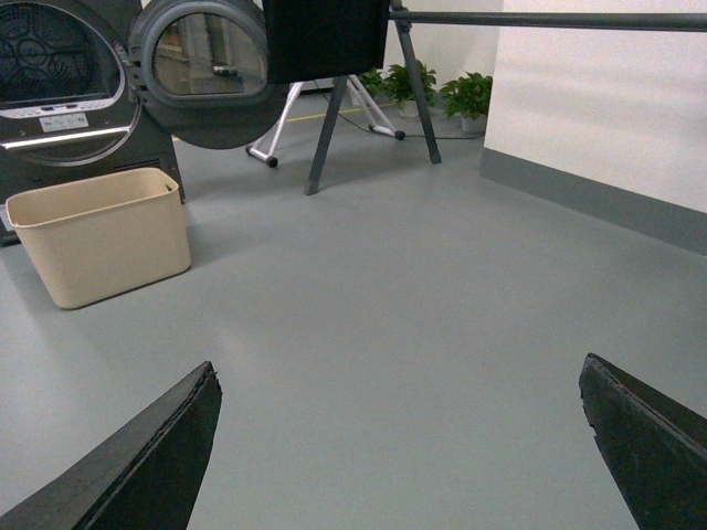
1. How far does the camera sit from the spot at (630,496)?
approx. 0.084 metres
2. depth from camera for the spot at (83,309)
approx. 1.071 metres
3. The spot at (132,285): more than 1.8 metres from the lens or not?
no
